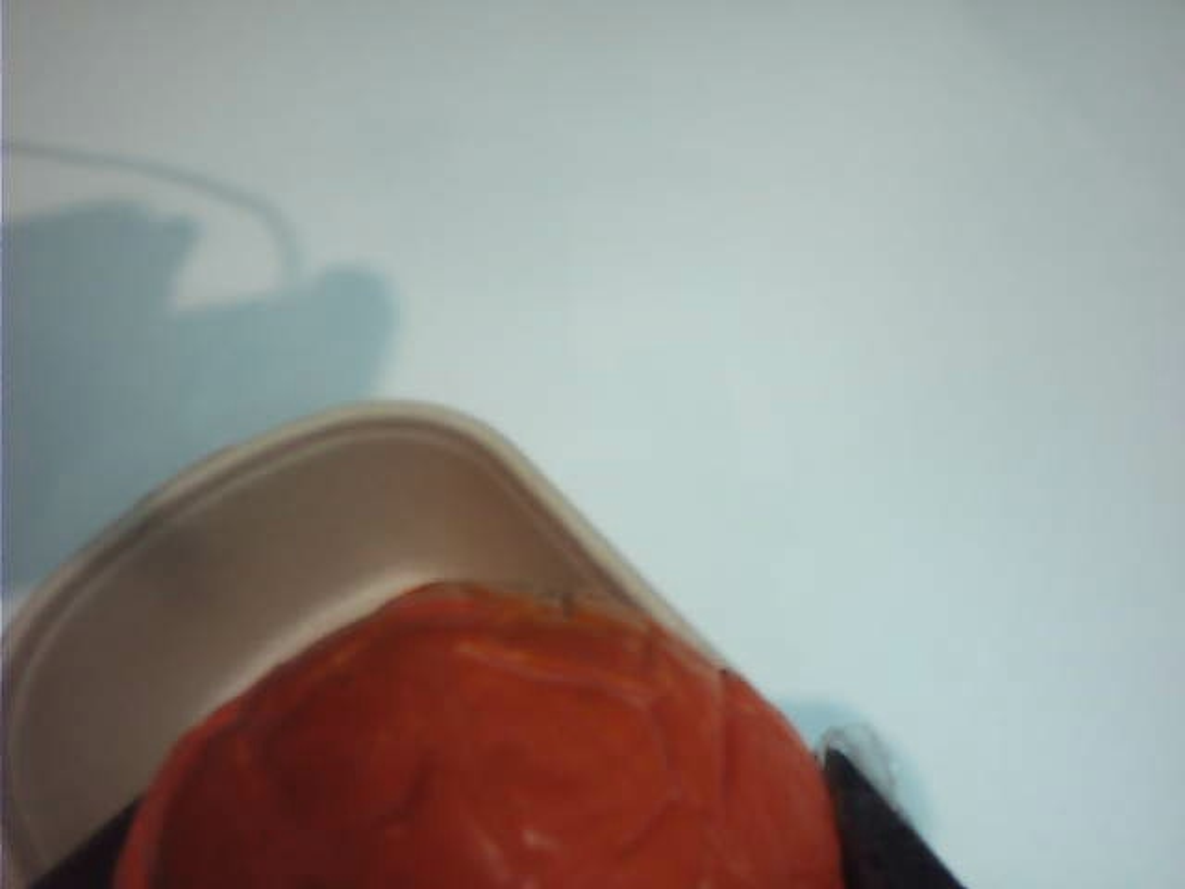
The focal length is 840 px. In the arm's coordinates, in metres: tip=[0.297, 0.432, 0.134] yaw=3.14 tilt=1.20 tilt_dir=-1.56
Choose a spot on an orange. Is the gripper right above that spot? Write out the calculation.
Orange: pixel (480, 760)
Spot straight below the gripper: (524, 769)
Gap right in the image ≈ 0.000 m
Gap up in the image ≈ -0.008 m
Image right, in the arm's axes = (cos(yaw), sin(yaw)) = (cos(3.14), sin(3.14)) = (-1.000, 0.002)
Image up, in the arm's axes = (-sin(yaw), cos(yaw)) = (-0.002, -1.000)
Move = gap right × image right + gap up × image up = 0.000 × (-1.000, 0.002) + (-0.008) × (-0.002, -1.000) = (0.000, 0.008) m
New position = tip + move = (0.297, 0.432) + (0.000, 0.008) = (0.297, 0.440) m
Length of the move = √(0.000² + 0.008²) = 0.008 m
Lined up (within 0.02 m)? 0.008 < 0.02, so yes
